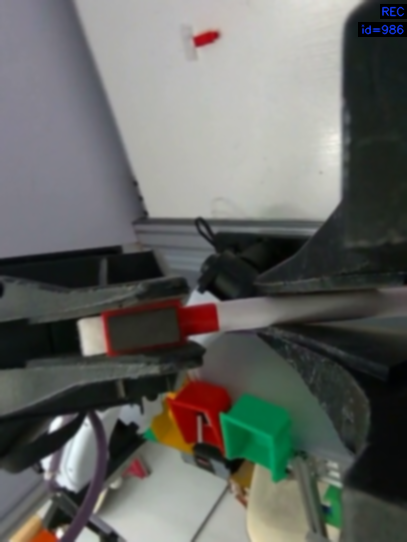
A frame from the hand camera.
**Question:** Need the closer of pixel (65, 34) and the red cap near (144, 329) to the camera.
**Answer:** The nearer one is the red cap near (144, 329).

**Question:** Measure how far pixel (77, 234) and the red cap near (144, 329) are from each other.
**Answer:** Looks like 67.1 centimetres.

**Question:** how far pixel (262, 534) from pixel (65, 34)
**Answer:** It comes to 136.3 centimetres.

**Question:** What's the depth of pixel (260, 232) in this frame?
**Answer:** About 67.0 centimetres from the camera.

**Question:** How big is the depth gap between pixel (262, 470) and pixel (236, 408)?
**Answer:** About 55.5 centimetres.

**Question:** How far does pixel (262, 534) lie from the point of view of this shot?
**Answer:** I'd say 127.7 centimetres.

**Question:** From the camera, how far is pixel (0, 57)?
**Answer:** The camera is 63.9 centimetres from pixel (0, 57).

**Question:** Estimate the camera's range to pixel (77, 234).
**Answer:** The camera is 75.6 centimetres from pixel (77, 234).

